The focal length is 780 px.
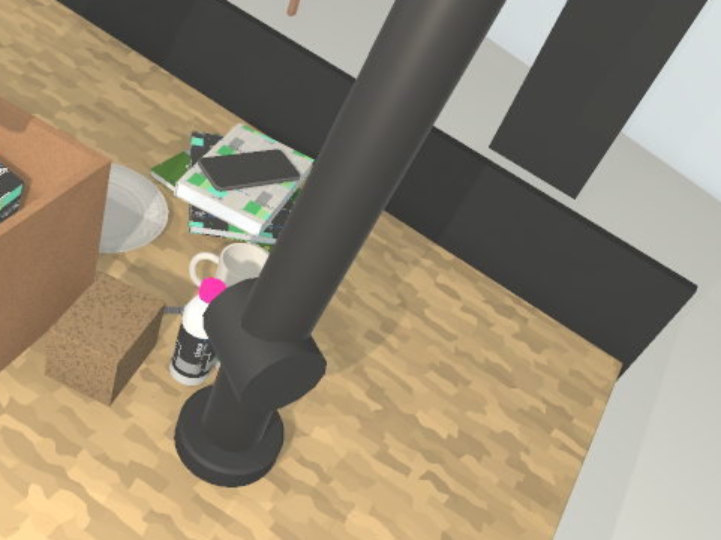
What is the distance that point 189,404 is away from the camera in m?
0.892

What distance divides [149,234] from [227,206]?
119 millimetres

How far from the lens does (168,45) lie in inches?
55.08

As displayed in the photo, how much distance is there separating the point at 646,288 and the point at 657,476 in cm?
135.9

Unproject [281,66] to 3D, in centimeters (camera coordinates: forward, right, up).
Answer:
(130.4, -13.4, 34.2)

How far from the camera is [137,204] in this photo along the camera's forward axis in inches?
44.99

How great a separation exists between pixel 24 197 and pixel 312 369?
0.440m

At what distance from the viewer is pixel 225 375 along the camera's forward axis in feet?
2.621

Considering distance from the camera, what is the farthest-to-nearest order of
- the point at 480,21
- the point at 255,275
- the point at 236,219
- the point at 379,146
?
the point at 236,219 > the point at 255,275 > the point at 379,146 > the point at 480,21

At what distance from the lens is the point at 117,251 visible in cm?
104.9

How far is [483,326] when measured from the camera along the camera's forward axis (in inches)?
47.78

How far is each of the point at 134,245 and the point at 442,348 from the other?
46.8cm

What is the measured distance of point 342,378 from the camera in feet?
3.420

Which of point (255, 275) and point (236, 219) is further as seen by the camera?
point (236, 219)

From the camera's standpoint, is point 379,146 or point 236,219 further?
point 236,219

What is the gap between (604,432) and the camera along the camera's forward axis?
2379 mm

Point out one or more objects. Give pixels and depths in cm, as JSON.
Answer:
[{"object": "phone", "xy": [248, 170], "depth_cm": 119.5}, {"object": "bottle", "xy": [194, 339], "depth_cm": 89.6}, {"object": "box", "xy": [104, 338], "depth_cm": 85.8}]

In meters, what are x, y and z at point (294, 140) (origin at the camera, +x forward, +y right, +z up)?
(1.364, -0.116, 0.229)
